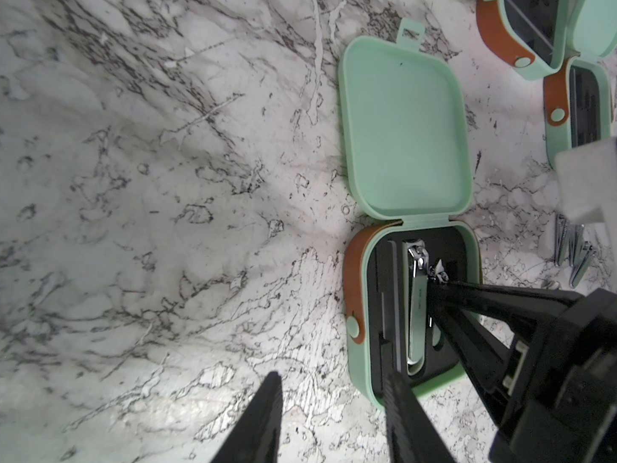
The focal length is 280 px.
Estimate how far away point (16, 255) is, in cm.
10.4
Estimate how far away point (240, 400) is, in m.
0.144
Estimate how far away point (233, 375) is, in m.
0.142
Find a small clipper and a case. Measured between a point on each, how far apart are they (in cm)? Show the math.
Small clipper: pixel (417, 257), depth ≈ 18.1 cm
Case: pixel (400, 88), depth ≈ 19.2 cm
Gap across the image ≈ 10.6 cm
Depth gap = 19.2 - 18.1 = 1.1 cm
Distance = sqrt(gap across the image^2 + depth gap^2) = sqrt(10.6^2 + 1.1^2) = 10.7 cm
